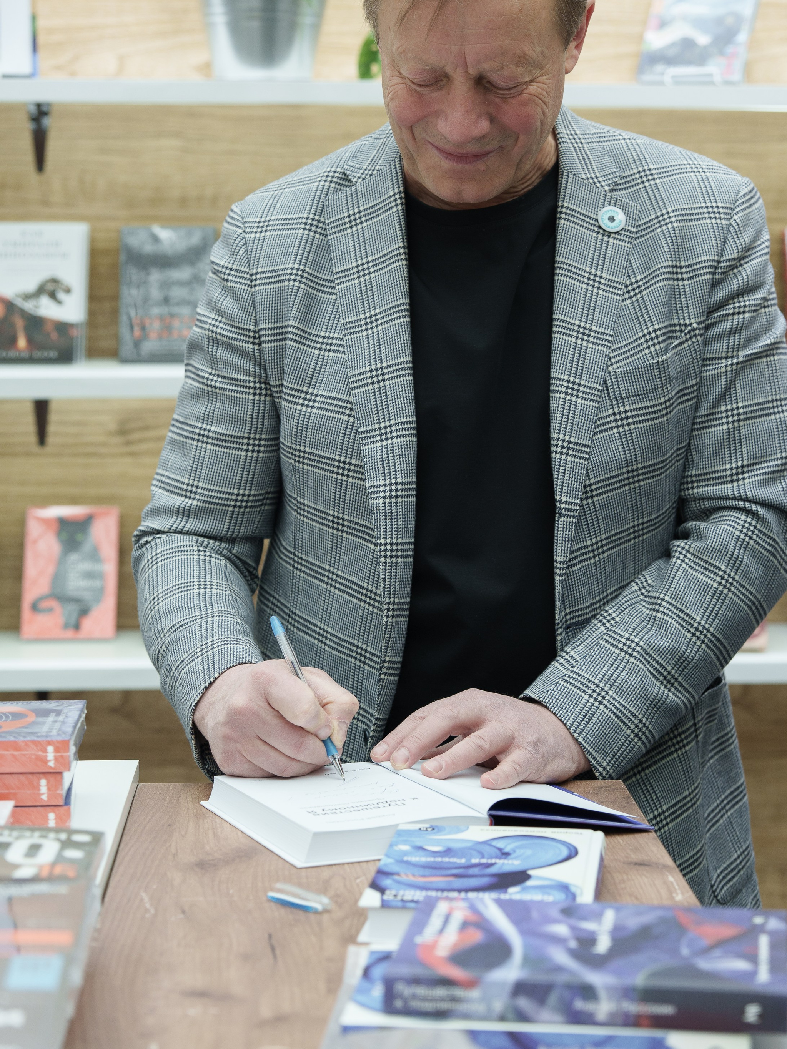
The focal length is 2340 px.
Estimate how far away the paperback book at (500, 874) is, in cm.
166.9
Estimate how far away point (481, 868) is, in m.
1.657
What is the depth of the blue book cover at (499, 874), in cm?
166.9
